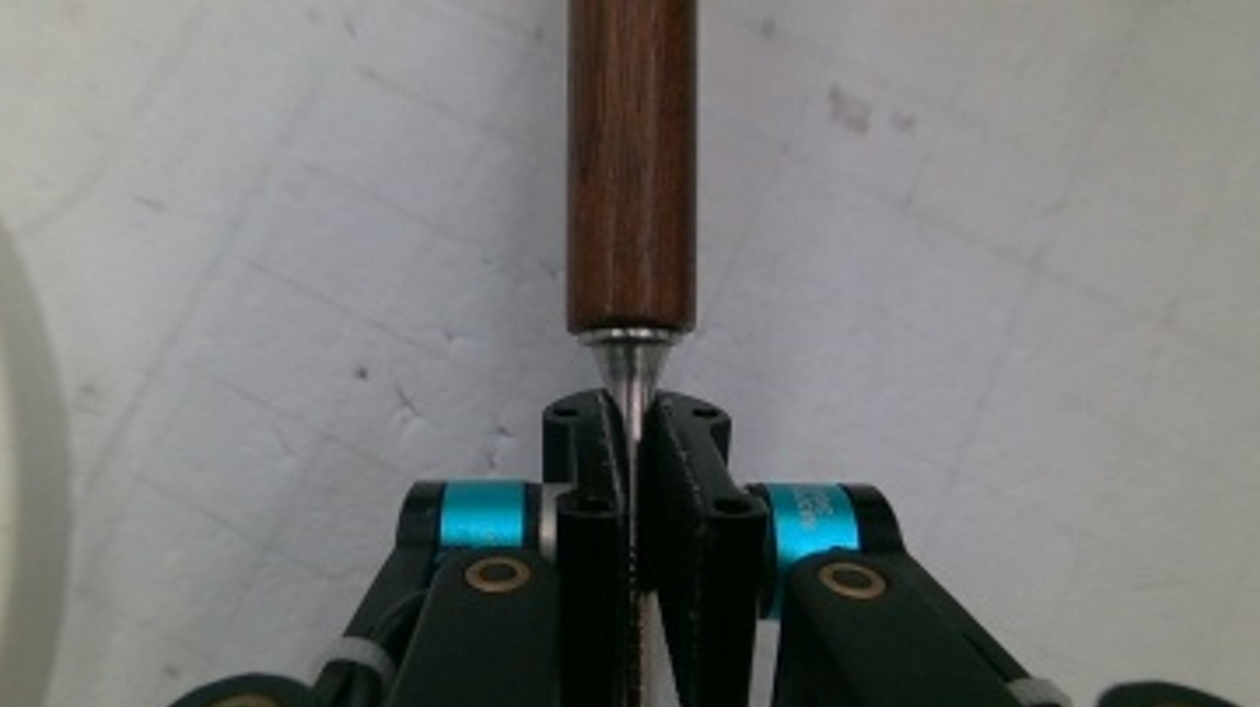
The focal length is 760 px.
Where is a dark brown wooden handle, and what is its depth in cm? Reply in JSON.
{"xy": [631, 75], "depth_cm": 8.9}
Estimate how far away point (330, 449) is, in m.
0.122
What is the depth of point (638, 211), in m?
0.089
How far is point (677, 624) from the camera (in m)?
0.081
